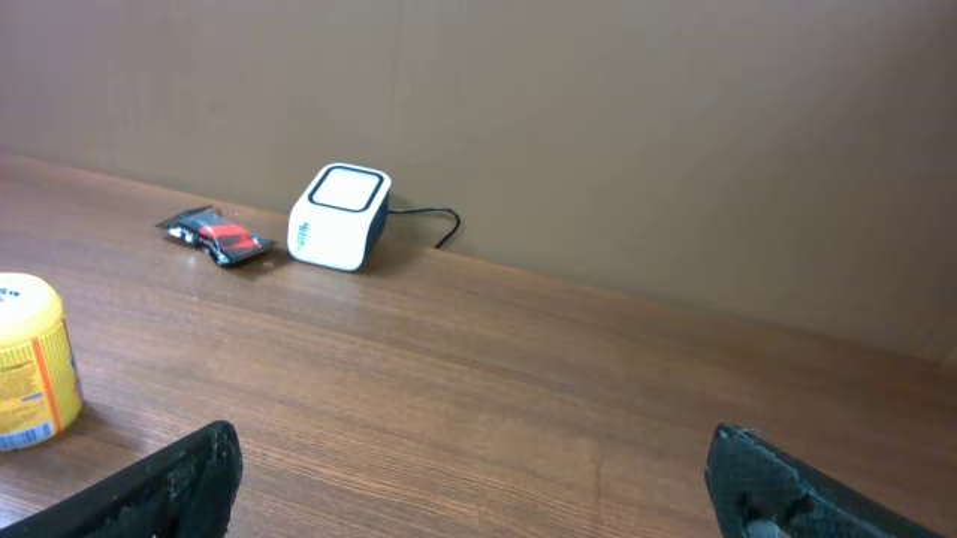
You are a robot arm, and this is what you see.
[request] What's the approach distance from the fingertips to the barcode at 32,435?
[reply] About 13.9 cm.
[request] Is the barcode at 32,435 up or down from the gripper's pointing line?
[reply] Move down.
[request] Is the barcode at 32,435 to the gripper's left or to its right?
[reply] It's left for the barcode at 32,435.
